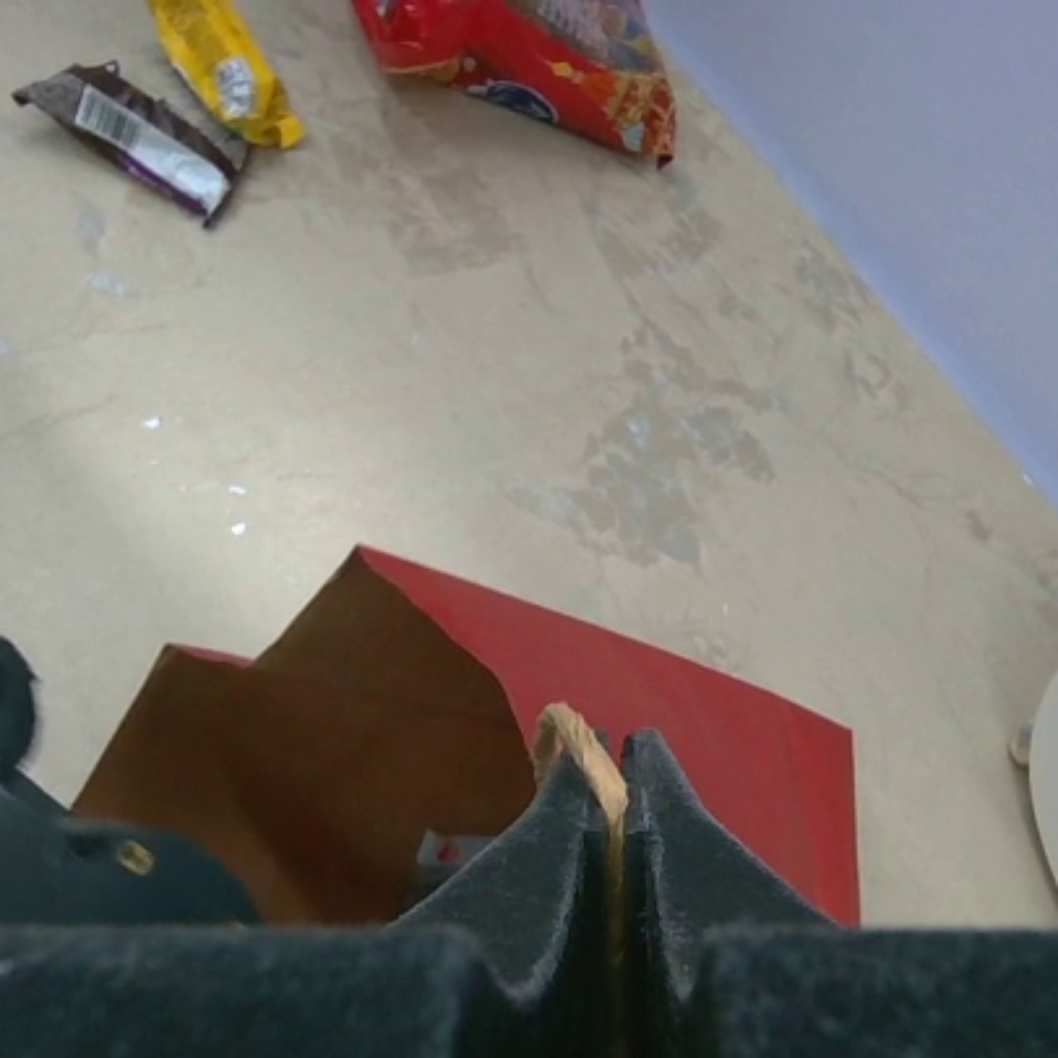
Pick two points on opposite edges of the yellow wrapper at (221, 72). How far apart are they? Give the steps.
Actual span ~ 4.1 cm
Edge pixels: (196, 88), (259, 50)
Apparent span = sqrt((259 - 196)**2 + (88 - 50)**2) = 74 px
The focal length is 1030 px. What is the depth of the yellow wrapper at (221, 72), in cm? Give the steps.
Depth = focal length * actual span / apparent span = 1030 * 4.1 / 74 = 57.1 cm
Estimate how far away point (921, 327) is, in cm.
71.7
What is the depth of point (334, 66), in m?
0.64
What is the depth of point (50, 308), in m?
0.52
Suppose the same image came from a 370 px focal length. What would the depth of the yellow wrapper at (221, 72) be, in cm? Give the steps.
Depth = focal length * actual span / apparent span = 370 * 4.1 / 74 = 20.5 cm
